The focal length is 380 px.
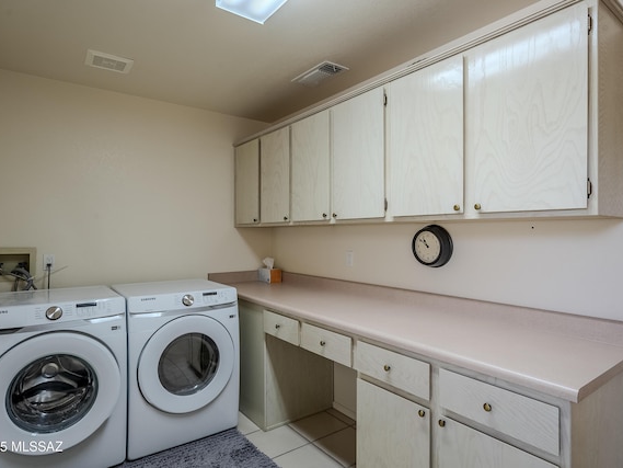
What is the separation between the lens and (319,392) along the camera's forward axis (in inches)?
110

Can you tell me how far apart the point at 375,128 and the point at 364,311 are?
1013 mm

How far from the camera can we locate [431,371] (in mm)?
1440

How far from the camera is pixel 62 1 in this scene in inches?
68.6

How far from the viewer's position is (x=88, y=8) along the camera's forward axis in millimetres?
1789

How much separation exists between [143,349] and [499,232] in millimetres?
2055

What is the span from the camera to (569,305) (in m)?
1.59

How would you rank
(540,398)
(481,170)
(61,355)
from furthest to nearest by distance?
(61,355), (481,170), (540,398)

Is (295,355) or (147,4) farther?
(295,355)

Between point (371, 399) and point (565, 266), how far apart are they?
1.03 metres

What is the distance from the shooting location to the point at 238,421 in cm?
260

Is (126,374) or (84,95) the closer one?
(126,374)

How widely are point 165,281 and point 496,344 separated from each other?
2.45 metres

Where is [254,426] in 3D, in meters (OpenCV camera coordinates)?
(-0.39, 1.31, 2.57)

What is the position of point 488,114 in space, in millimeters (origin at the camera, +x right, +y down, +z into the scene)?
(743, -500, 1559)

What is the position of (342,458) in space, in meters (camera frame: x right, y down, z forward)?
(0.18, 1.31, 2.18)

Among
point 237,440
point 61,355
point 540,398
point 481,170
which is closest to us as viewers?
point 540,398

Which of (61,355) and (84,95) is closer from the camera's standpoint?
(61,355)

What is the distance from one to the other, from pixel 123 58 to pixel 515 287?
2.55 metres

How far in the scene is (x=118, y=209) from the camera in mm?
2874

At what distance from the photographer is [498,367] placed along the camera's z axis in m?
1.21

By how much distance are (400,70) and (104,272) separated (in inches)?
96.6

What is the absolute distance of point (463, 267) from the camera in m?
2.00
